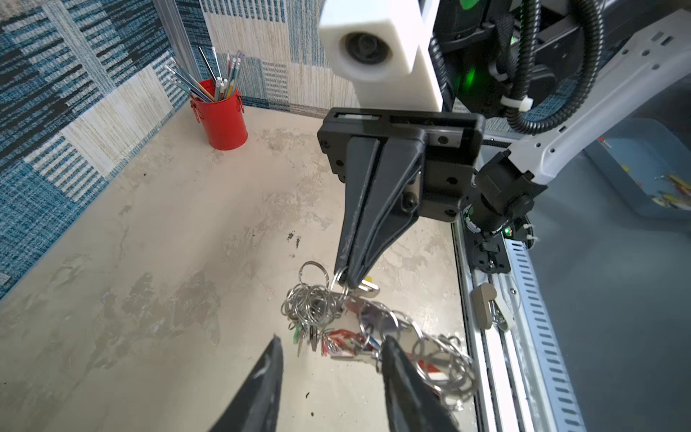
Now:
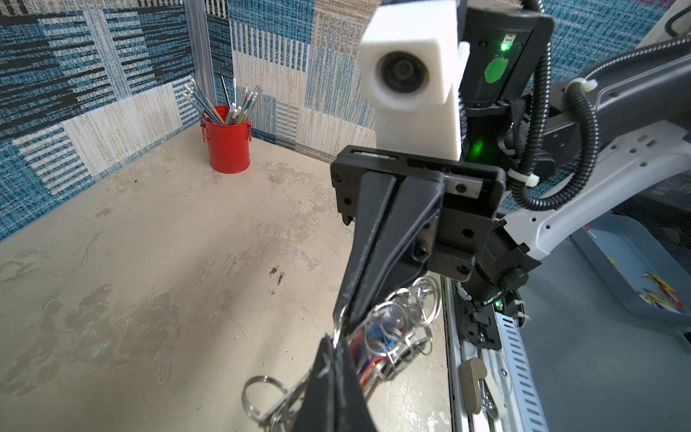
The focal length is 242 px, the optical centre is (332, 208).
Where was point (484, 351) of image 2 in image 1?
[494, 276]
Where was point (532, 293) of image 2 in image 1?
[541, 214]
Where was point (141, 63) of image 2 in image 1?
[115, 50]
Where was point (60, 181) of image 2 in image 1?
[77, 188]
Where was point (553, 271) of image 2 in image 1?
[564, 188]
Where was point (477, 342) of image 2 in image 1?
[487, 269]
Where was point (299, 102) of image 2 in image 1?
[285, 58]
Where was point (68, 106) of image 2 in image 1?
[61, 113]
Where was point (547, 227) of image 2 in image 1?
[552, 150]
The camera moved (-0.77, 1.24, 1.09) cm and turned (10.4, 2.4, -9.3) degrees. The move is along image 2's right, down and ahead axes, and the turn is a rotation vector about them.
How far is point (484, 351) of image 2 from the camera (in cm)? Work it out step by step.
In image 1: (494, 276)
Lens distortion: small, but non-square pixels can throw off triangulation
Estimated depth ≈ 39.6 cm
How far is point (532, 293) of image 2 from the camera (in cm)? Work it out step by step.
In image 1: (541, 214)
Lens distortion: small
With the camera's turn undone = (541, 214) rotated by (-10.4, -2.4, 9.3) degrees = (523, 291)
Parallax in x = 523 - 532 = -9 px, too small to triangulate
Estimated depth ≈ 50.3 cm
